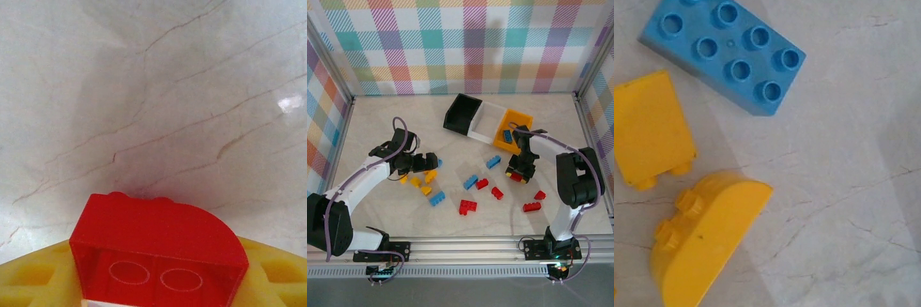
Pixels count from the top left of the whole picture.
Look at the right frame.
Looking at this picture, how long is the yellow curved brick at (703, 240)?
5.4 centimetres
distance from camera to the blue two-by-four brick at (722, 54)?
16.9 centimetres
